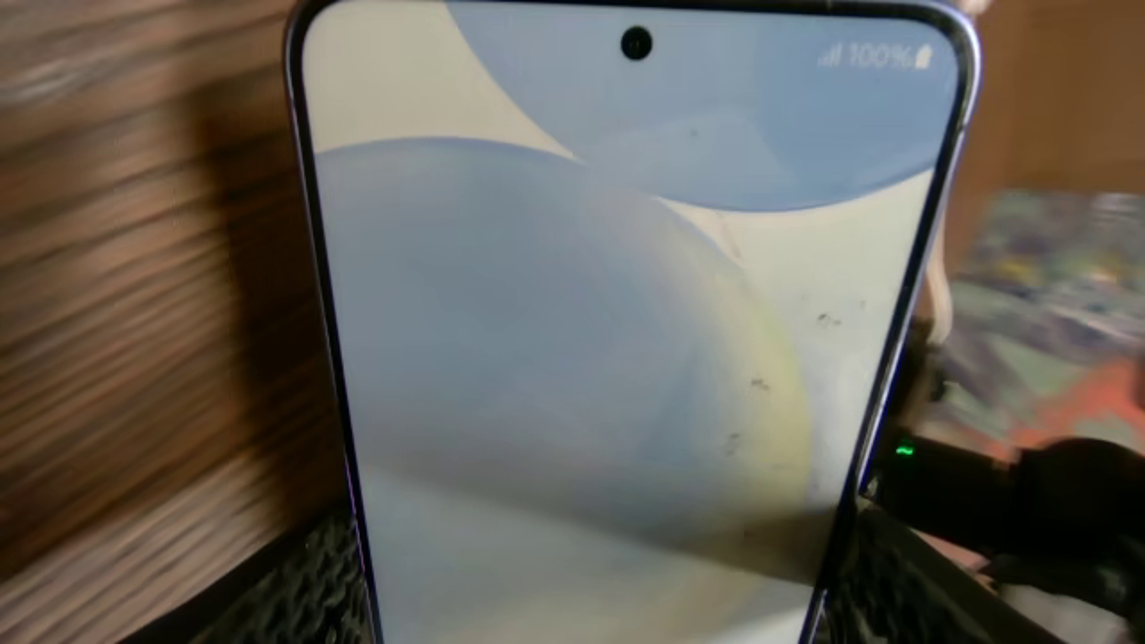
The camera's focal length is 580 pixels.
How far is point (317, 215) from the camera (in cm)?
7.1
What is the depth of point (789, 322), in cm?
7.5
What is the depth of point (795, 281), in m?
0.073
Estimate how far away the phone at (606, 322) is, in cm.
7.6
